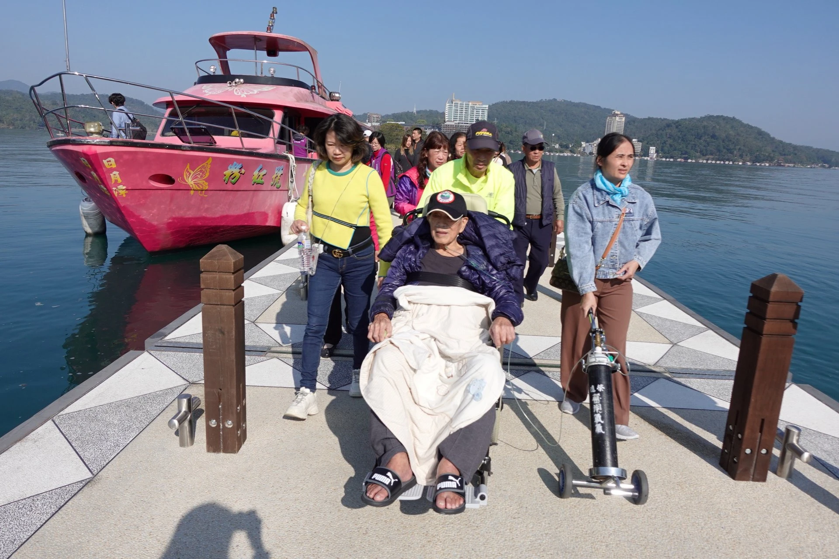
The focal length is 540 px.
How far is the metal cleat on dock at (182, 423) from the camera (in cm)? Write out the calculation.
Edges: (188, 393), (179, 446)
Physical span ≈ 29.9 cm
Apparent span = √((188 − 179)² + (446 − 393)²) = 54 px
Depth = focal length × physical span / apparent span = 540 × 29.9 / 54 = 299.0 cm
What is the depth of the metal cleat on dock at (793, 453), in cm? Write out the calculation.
Edges: (788, 424), (788, 478)
Physical span ≈ 28.5 cm
Apparent span = 478 − 424 = 54 px
Depth = focal length × physical span / apparent span = 540 × 28.5 / 54 = 285.0 cm
